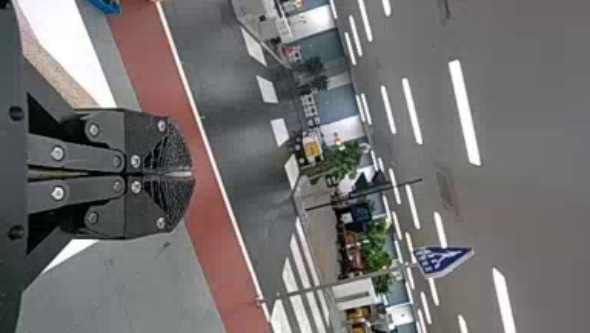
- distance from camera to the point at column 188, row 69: 10.5 feet
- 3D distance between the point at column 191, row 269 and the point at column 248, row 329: 3.2 feet
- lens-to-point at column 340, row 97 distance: 45.6 feet
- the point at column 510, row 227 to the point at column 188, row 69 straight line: 12.3 feet
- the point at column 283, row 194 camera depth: 19.1 feet
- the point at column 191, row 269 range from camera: 7.2 feet
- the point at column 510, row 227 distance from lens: 11.6 feet
